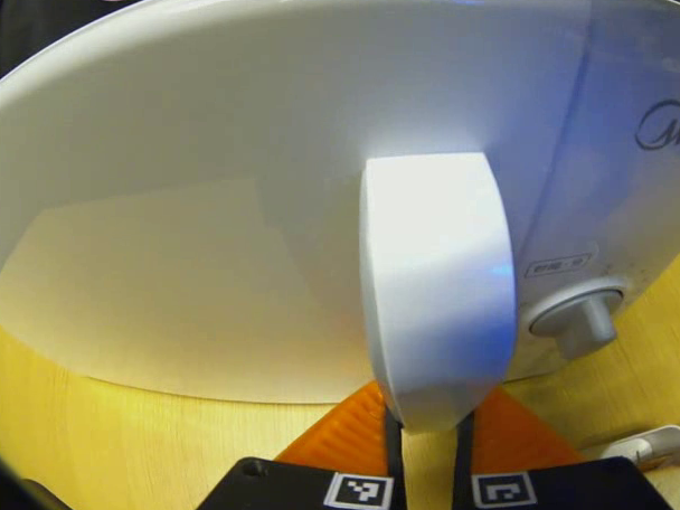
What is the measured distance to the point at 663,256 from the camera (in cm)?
8.6

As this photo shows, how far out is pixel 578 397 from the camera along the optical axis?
0.623ft

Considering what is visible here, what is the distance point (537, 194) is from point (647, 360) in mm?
241

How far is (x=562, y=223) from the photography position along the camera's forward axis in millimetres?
74

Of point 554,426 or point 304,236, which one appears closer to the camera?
point 304,236

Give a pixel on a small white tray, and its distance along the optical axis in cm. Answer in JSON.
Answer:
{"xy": [652, 441], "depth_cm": 14.1}

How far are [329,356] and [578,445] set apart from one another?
0.19 m

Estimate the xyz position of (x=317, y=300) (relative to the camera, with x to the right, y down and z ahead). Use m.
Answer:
(-0.007, 0.015, 0.106)

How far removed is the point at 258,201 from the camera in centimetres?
7.4

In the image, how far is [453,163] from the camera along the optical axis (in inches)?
2.37

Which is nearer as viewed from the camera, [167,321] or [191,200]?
[191,200]

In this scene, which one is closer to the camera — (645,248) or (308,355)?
(645,248)

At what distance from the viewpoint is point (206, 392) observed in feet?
0.68

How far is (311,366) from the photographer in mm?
152

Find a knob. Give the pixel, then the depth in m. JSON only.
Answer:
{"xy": [578, 320], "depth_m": 0.100}

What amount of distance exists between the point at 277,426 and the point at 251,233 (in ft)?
0.61

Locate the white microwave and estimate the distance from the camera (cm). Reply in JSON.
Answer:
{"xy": [252, 191], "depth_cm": 7.2}

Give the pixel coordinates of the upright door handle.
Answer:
(431, 268)

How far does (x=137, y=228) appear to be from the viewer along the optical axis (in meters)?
0.08

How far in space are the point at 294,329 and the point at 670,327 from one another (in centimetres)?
28.5

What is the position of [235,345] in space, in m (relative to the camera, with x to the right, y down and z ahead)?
(-0.044, 0.041, 0.138)
